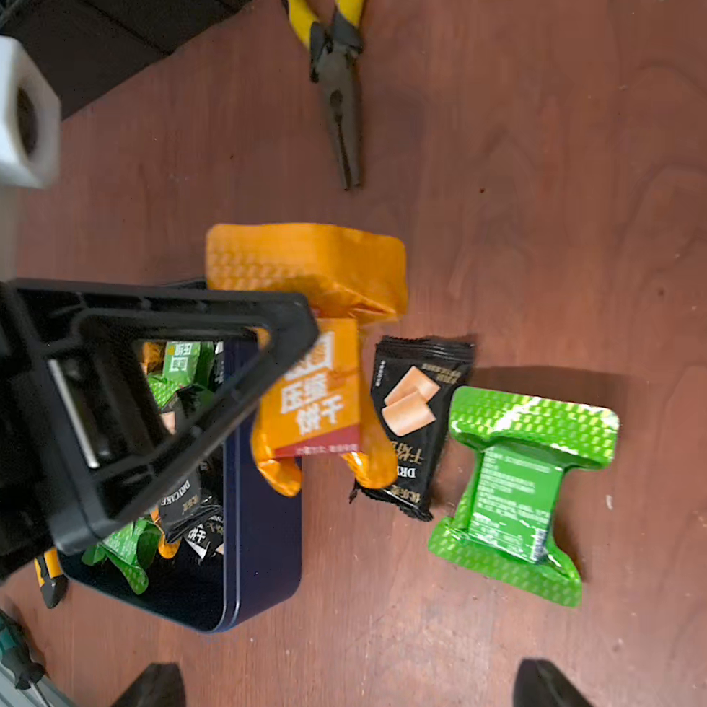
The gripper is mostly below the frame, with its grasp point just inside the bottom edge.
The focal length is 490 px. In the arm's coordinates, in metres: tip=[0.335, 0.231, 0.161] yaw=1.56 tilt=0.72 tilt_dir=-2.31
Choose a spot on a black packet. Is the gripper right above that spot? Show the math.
Black packet: pixel (444, 359)
Spot straight below the gripper: (531, 546)
Gap right in the picture ~ -0.045 m
Gap up in the picture ~ 0.078 m
Picture right, in the arm's axes = (cos(yaw), sin(yaw)) = (cos(1.56), sin(1.56)) = (0.011, 1.000)
Picture up, in the arm's axes = (-sin(yaw), cos(yaw)) = (-1.000, 0.011)
Move = gap right * picture right + gap up * picture up = -0.045 * (0.011, 1.000) + 0.078 * (-1.000, 0.011) = (-0.078, -0.044) m
New position = tip + move = (0.335, 0.231) + (-0.078, -0.044) = (0.257, 0.187) m
Length of the move = sqrt((-0.078)**2 + (-0.044)**2) = 0.090 m
Lined up (within 0.02 m)? 0.090 >= 0.02, so no
